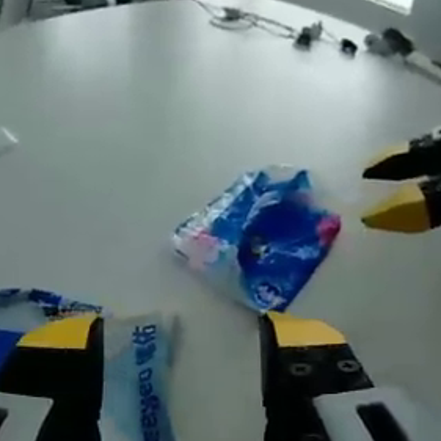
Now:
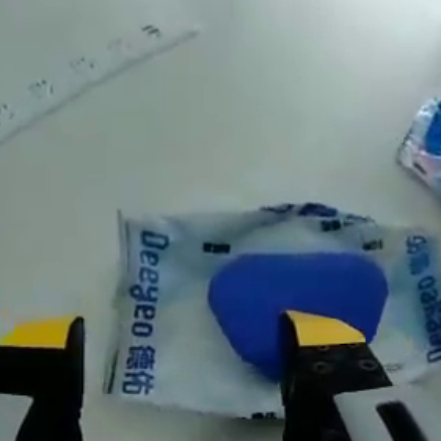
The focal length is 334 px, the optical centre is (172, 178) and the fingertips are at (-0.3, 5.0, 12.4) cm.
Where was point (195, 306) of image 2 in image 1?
out of view
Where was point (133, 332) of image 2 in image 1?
out of view
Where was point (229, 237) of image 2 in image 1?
out of view
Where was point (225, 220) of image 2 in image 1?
out of view
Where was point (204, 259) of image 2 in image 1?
out of view
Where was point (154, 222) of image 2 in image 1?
out of view
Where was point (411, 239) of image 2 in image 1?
[141, 329]
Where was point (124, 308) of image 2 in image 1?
out of view
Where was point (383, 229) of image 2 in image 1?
[109, 318]
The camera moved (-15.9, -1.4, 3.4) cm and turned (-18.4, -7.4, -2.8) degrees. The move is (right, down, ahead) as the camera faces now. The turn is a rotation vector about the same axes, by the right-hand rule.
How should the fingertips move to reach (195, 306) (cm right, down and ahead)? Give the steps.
Same point in image 1: out of view, so can't triangulate
Depth ~ 17.1 cm
Right of the camera ~ 1.2 cm
Down from the camera ~ 7.0 cm
Offset = (right, down, depth) - fingertips = (1.2, 7.0, 17.1) - (-0.3, 5.0, 12.4) = (1.5, 2.0, 4.7) cm
If I closed now, would that point be between the fingertips? no
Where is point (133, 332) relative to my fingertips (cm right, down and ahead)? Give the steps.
Same point in image 1: out of view, so can't triangulate
Depth ~ 15.5 cm
Right of the camera ~ -2.0 cm
Down from the camera ~ 7.8 cm
Offset = (right, down, depth) - fingertips = (-2.0, 7.8, 15.5) - (-0.3, 5.0, 12.4) = (-1.7, 2.8, 3.1) cm
If I closed now, would that point be between the fingertips? no
